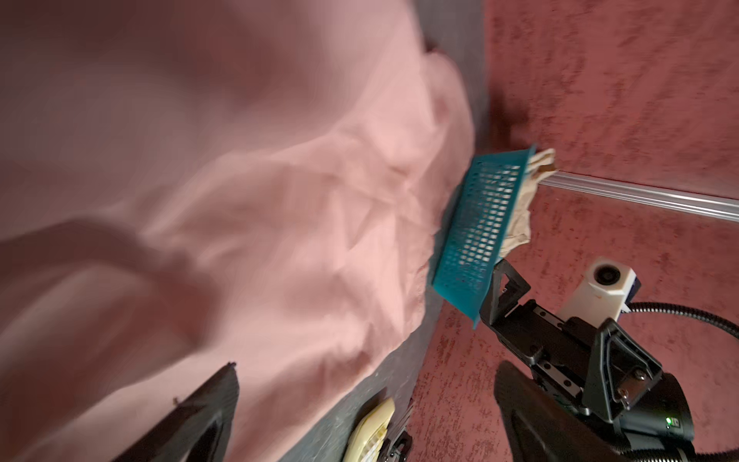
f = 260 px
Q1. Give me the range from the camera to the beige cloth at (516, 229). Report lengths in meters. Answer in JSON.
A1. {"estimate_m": 0.656}

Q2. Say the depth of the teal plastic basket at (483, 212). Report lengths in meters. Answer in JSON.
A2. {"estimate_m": 0.507}

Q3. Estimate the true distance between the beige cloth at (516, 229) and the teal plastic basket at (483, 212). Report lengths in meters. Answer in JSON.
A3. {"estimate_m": 0.215}

